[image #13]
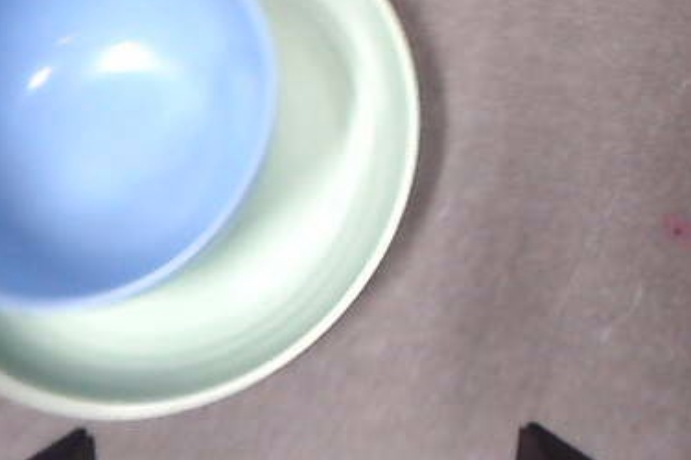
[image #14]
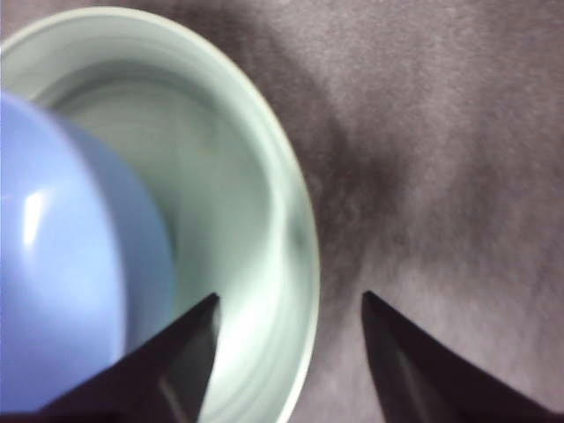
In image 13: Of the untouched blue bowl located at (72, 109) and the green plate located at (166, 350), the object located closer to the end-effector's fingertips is the green plate.
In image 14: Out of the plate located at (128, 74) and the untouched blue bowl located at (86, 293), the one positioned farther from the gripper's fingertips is the plate.
